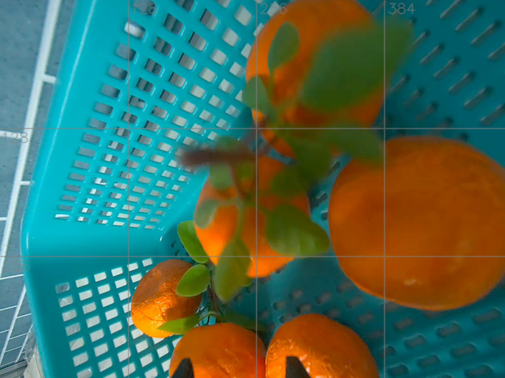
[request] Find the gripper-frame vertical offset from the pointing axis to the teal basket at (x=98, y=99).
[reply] 7.9 cm up
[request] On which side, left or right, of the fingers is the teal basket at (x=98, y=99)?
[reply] left
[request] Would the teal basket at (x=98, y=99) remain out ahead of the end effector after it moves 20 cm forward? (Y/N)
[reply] N
